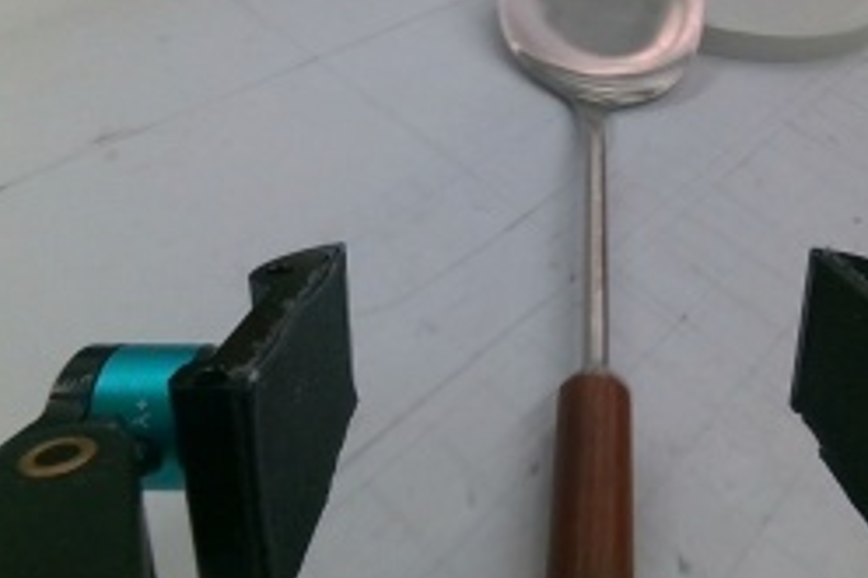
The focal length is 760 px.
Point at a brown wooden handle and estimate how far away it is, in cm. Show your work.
Location: (589, 548)
Edge pixels: (551, 527), (631, 527)
Size in pixels = 631 - 551 = 80 px
True size ≈ 1.7 cm
Depth = focal length × true size / size in pixels = 760 × 1.7 / 80 = 16.1 cm
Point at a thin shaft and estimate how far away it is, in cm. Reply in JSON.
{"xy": [589, 113], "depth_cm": 27.5}
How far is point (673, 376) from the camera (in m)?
0.204
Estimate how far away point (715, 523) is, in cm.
17.8
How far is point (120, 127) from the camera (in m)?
0.232
